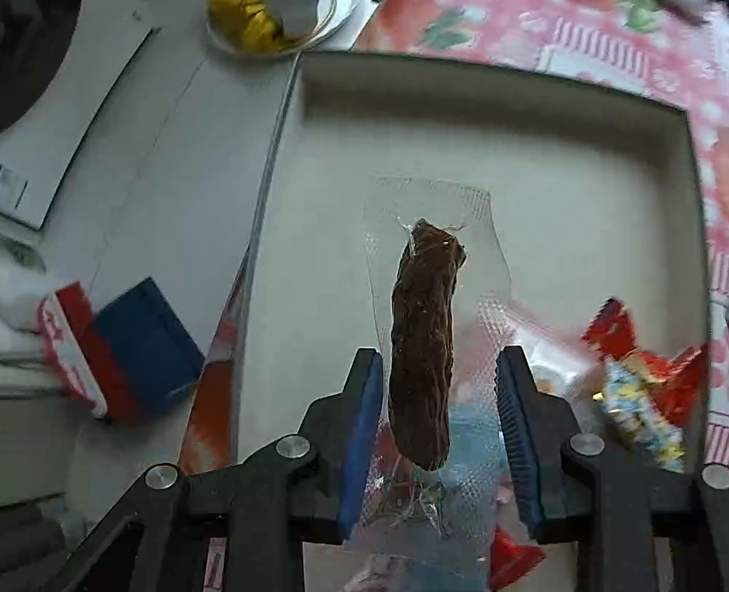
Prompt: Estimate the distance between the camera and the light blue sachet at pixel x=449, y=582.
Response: That's 14.1 cm.

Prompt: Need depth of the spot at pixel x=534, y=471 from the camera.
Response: Somewhere near 7.6 cm.

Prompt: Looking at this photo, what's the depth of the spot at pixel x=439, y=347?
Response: Depth: 12.3 cm.

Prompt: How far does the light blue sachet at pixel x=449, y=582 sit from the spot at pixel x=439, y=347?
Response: ~9.7 cm

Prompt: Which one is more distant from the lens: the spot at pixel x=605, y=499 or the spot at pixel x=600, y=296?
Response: Looks like the spot at pixel x=600, y=296.

